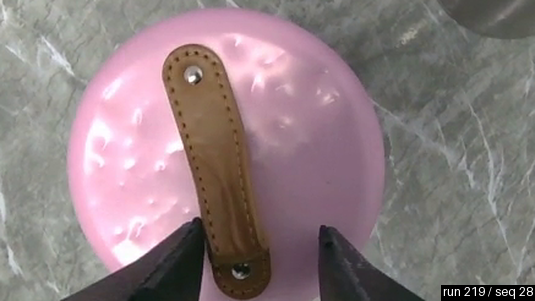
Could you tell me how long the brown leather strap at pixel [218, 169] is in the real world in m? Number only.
0.082
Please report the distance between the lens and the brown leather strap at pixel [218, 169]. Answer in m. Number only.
0.147
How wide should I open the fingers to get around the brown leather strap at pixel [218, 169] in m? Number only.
0.018
